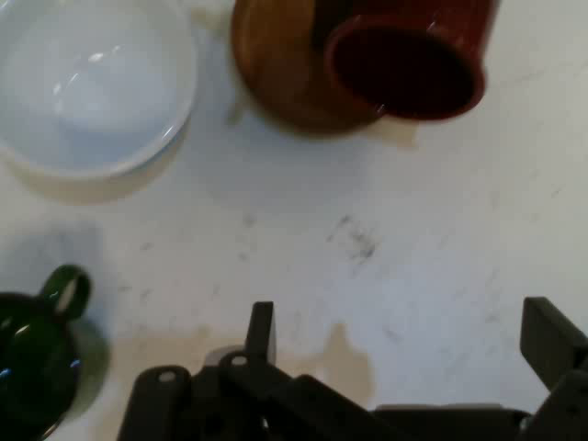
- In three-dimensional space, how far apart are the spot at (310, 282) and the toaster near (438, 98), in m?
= no toaster in this image
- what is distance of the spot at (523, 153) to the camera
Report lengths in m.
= 0.417
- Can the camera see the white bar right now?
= no
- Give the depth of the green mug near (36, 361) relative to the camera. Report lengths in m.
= 0.384
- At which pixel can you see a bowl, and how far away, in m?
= (87, 87), 0.416 m
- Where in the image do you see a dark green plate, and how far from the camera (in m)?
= no dark green plate in view
